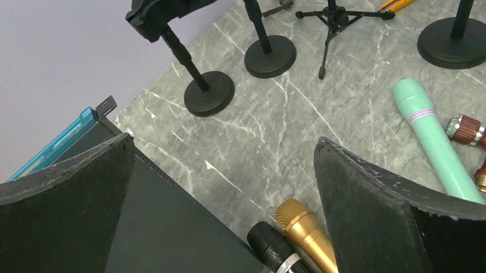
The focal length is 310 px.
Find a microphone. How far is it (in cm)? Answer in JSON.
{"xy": [296, 220], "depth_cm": 39.7}
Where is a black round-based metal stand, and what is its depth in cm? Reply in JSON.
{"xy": [450, 53], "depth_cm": 49.3}
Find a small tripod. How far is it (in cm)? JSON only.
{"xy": [338, 21], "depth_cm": 56.8}
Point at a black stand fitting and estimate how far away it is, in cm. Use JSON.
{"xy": [269, 59], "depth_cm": 62.1}
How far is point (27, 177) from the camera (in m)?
0.09
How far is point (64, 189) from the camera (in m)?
0.09
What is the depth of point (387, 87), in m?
0.51
